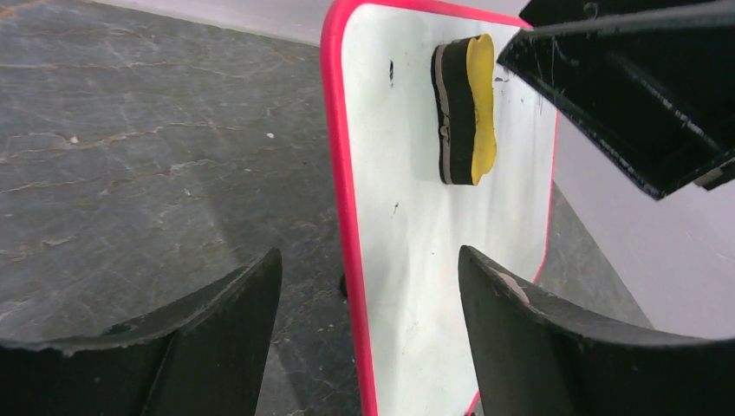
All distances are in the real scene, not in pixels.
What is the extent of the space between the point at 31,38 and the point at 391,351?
0.341 meters

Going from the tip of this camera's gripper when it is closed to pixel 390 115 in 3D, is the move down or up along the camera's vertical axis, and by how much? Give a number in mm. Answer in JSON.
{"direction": "up", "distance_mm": 56}

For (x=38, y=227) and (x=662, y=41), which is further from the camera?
(x=38, y=227)

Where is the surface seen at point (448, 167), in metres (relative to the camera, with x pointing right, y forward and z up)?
(0.038, 0.191, 0.021)

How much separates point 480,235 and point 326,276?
0.140 metres

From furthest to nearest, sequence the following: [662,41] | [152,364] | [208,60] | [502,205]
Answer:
[208,60], [502,205], [662,41], [152,364]

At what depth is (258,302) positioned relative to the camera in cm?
11.7

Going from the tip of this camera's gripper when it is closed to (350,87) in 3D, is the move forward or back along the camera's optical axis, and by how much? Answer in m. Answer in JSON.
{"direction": "back", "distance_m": 0.022}

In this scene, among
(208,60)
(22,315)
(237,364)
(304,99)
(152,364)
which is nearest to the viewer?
(152,364)

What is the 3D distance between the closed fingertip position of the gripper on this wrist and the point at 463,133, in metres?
0.078

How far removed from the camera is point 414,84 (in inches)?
6.36

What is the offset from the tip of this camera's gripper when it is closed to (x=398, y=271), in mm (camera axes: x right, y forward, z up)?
(13, 22, -10)

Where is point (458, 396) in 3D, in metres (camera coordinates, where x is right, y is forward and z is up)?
(0.058, 0.254, -0.128)

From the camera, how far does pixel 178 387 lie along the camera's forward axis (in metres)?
0.069

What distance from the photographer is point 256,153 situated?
347 millimetres

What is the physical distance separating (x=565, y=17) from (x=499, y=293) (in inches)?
5.98

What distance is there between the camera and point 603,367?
0.055m

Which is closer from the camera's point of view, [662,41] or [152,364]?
[152,364]

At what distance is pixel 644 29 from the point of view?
11.9 centimetres

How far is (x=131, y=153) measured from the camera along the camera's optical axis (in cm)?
27.6

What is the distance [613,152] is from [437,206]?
82 mm

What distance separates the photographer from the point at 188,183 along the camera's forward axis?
11.46 inches

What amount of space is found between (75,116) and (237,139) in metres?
0.117

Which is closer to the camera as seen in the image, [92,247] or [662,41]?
[662,41]

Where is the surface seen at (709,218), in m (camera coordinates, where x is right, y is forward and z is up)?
(0.606, 0.669, -0.017)

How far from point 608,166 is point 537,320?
2.697 ft

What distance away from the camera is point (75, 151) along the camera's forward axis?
25.4 centimetres
